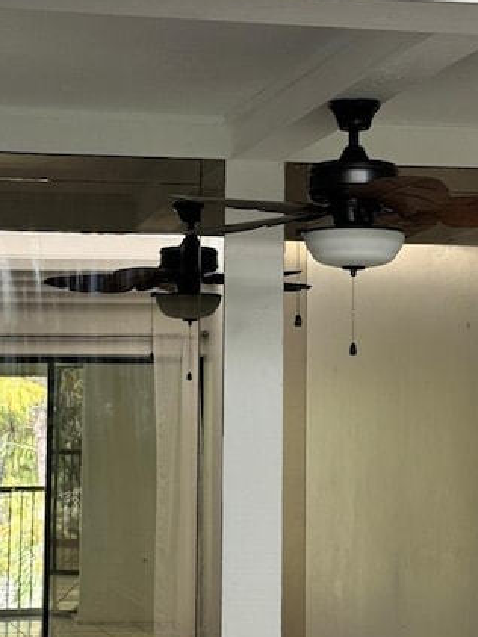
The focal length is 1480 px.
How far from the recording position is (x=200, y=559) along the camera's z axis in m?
4.80

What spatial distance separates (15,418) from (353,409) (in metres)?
1.39

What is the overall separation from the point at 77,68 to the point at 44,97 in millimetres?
408

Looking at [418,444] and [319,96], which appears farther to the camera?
[418,444]

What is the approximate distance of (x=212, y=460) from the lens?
190 inches

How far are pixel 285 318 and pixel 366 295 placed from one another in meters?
0.37

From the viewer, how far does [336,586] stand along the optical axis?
5314 millimetres

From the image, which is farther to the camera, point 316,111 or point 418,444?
point 418,444

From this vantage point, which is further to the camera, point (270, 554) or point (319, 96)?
point (270, 554)

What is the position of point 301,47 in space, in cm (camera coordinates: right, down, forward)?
(17, -72, 398)

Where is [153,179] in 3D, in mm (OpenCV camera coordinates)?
(-282, -458, 4886)

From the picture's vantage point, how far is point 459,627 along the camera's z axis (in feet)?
18.1

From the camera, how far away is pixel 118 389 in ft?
15.9

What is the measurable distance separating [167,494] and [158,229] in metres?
0.87

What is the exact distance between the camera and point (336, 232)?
4009 millimetres

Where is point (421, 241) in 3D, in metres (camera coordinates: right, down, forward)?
(0.67, -0.28, 5.42)

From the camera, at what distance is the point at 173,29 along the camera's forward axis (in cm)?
381

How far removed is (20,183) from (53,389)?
2.22 ft

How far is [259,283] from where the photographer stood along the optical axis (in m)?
4.89

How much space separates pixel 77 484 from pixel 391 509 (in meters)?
1.24

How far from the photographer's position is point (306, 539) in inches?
196
